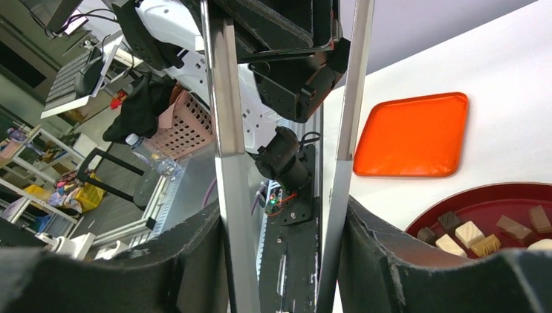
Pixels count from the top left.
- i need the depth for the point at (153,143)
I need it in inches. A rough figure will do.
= 39
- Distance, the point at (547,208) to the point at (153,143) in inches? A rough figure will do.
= 37
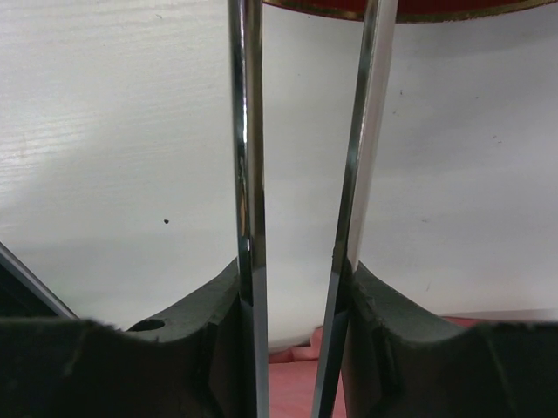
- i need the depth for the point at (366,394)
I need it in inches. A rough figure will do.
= 3
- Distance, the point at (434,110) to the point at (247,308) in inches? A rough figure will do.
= 4
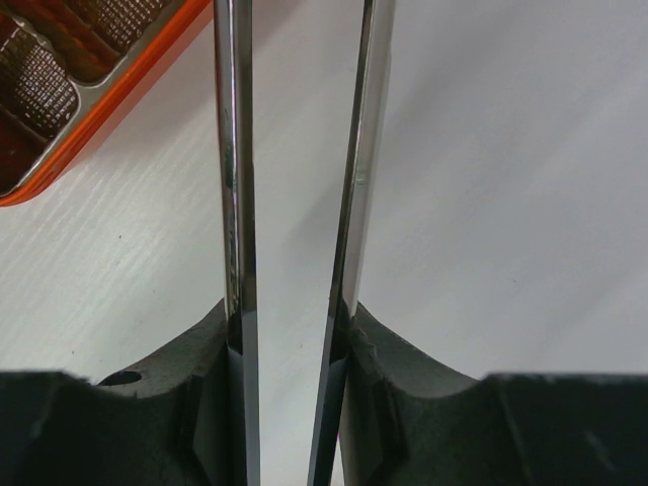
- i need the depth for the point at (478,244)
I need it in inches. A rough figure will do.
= 9
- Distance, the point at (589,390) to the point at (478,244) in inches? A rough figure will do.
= 7
